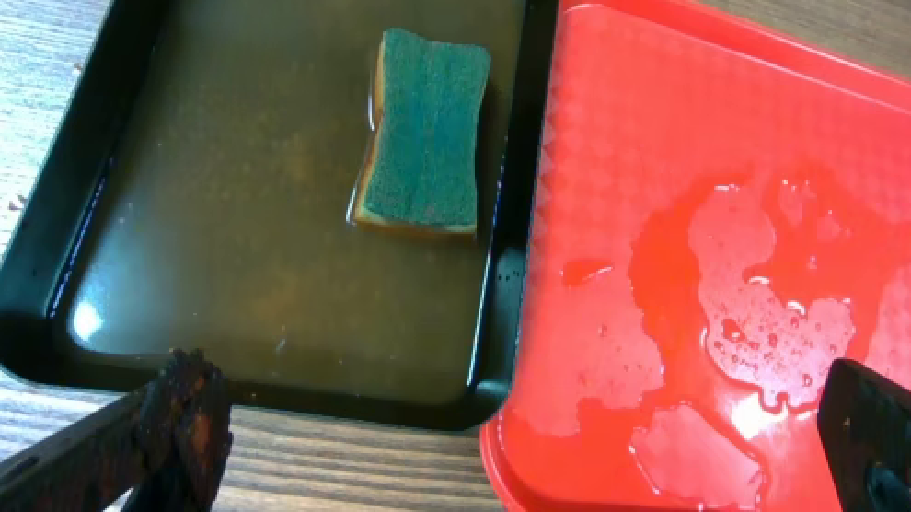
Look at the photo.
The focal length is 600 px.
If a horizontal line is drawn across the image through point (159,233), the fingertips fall below it.
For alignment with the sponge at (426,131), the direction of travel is left.
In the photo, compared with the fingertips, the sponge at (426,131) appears higher.
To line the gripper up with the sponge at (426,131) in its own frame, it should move 0.046 m left and 0.028 m down.
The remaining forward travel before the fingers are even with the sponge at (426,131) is 0.186 m.
